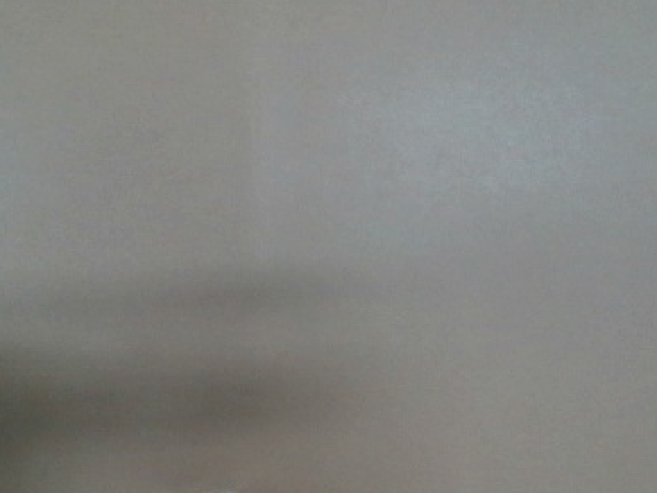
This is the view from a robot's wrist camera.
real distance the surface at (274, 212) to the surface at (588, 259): 10.3 inches
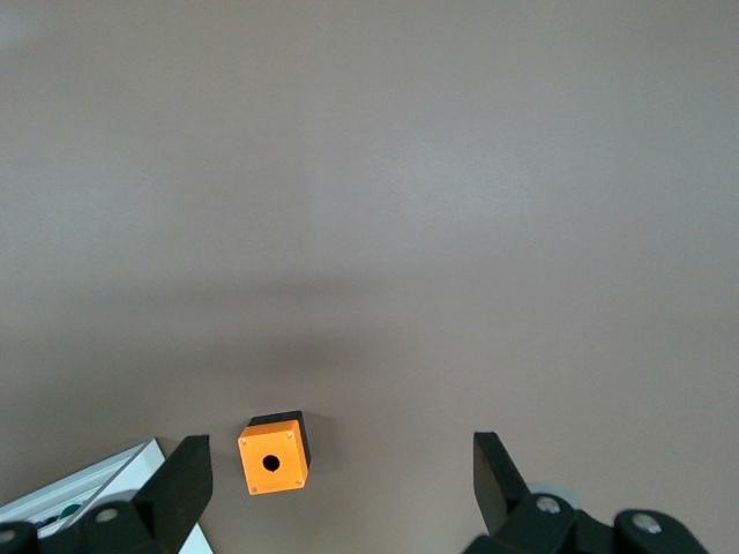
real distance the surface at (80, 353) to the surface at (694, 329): 32.8 inches
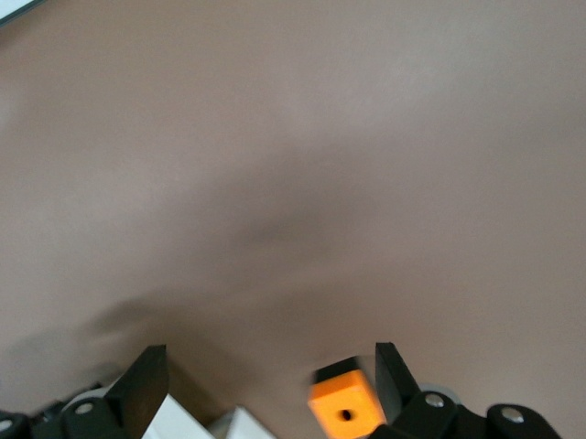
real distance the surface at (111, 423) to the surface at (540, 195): 19.2 inches
